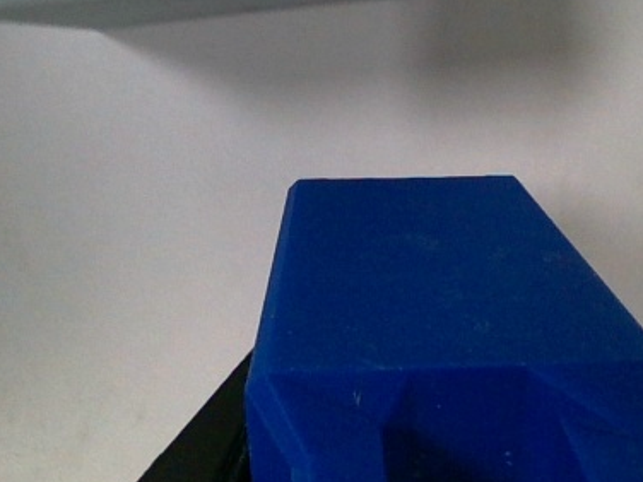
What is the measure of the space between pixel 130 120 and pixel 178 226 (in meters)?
0.034

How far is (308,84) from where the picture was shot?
19.8 cm

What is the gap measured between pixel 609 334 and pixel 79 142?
165mm

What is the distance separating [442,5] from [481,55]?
19 millimetres

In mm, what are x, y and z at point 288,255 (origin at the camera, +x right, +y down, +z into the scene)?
(-5, 2, 97)

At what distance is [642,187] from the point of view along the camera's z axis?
0.209 metres

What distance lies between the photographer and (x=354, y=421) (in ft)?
0.225

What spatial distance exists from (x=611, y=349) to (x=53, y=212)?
0.171 metres

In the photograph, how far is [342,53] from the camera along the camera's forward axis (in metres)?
0.197

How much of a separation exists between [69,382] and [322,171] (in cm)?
10.1

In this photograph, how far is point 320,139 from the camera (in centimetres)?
20.2

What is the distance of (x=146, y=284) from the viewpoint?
0.209 metres

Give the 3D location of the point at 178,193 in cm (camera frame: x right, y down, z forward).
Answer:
(-4.2, -1.4, 20.3)

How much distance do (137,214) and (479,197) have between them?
0.118 m

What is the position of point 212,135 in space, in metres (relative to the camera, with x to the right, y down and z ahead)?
(-0.031, -0.031, 0.200)

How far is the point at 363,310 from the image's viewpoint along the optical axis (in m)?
0.081

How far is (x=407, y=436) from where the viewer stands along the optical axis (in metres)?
0.071

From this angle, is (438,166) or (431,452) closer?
(431,452)

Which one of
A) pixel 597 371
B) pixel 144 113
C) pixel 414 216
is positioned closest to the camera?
pixel 597 371

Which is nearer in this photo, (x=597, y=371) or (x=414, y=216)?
(x=597, y=371)

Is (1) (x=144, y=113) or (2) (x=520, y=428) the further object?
(1) (x=144, y=113)

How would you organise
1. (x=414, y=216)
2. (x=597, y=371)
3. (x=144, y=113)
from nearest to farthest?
1. (x=597, y=371)
2. (x=414, y=216)
3. (x=144, y=113)

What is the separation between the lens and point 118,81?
0.195 metres
